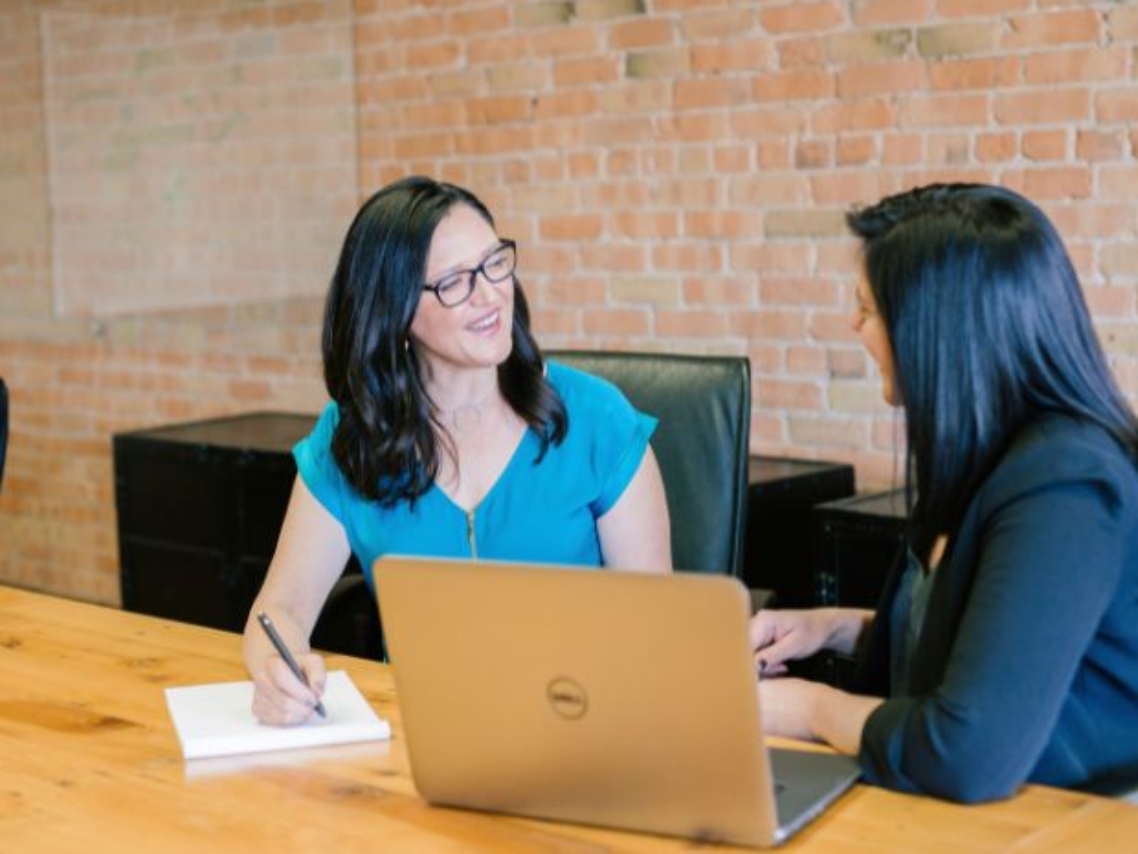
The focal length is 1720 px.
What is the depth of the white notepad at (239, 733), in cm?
182.3
